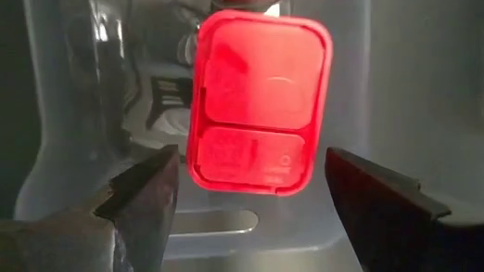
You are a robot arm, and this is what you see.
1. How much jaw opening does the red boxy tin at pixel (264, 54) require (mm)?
46
